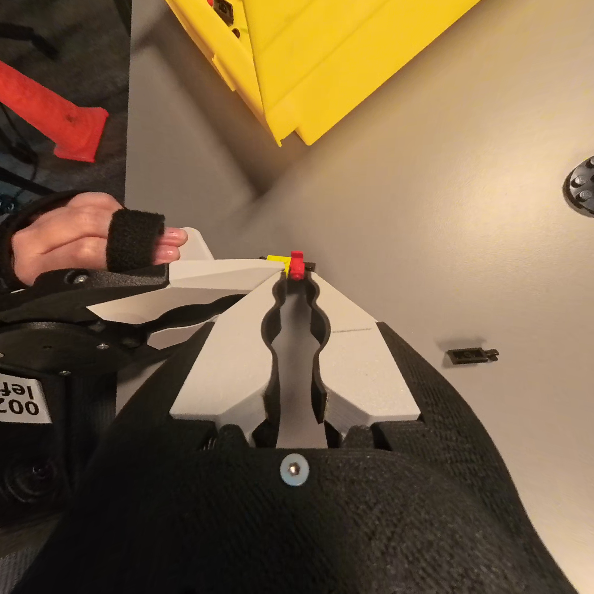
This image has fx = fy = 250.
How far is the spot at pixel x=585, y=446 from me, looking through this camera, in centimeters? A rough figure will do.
12

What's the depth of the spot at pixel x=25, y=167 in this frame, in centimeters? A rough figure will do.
146

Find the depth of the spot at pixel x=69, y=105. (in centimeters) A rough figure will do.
121

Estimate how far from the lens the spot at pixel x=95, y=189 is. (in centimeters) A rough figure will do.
130

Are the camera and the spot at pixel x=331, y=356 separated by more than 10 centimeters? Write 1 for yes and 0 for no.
0

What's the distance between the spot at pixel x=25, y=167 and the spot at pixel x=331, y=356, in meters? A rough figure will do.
2.26

